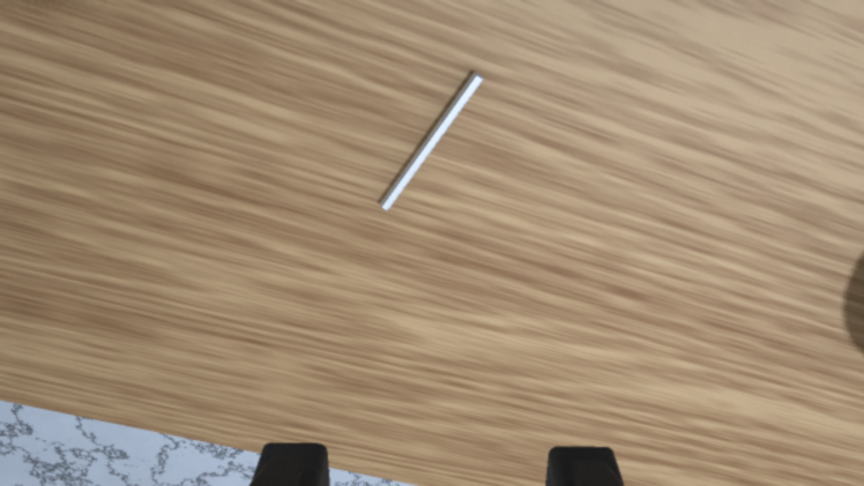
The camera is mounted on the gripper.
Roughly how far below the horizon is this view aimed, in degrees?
54 degrees.

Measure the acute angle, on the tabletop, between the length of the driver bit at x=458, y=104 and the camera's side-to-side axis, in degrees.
57 degrees.

